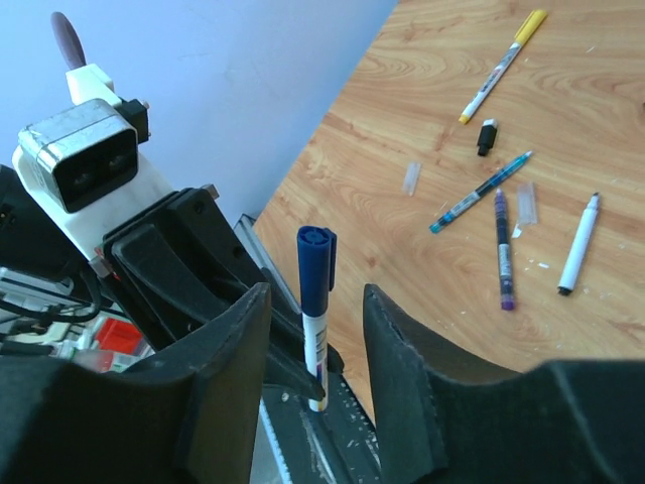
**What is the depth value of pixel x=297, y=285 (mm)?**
Estimated at 577mm.

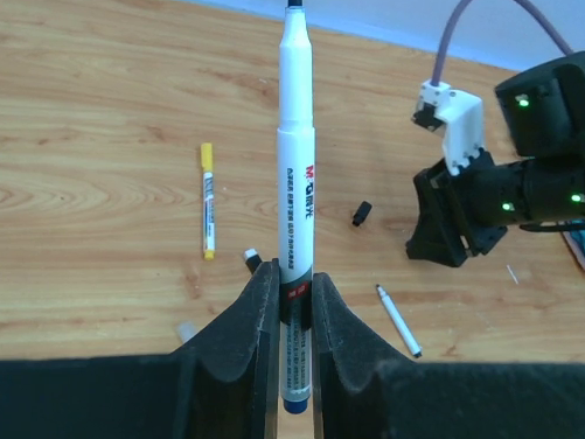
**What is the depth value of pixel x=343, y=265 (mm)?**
Estimated at 502mm.

